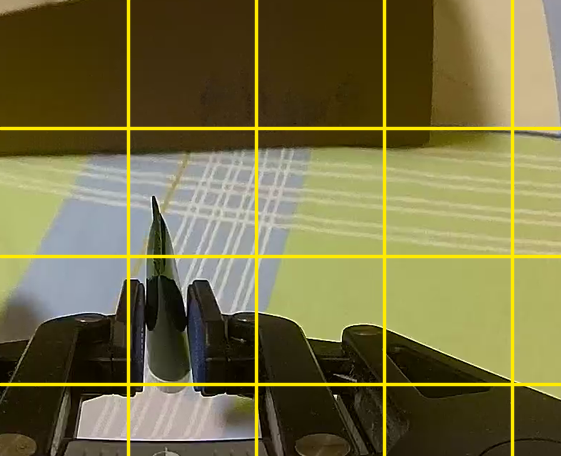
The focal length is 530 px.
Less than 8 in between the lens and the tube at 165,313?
yep
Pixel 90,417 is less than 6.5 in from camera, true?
nope
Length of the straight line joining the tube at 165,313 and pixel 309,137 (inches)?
7.6 in
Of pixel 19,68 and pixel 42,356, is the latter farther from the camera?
nope
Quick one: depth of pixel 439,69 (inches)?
12.4 in
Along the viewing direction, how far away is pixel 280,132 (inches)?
11.6 in
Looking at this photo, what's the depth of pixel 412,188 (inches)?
11.0 in
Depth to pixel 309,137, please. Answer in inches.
11.6 in
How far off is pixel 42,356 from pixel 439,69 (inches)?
11.9 in
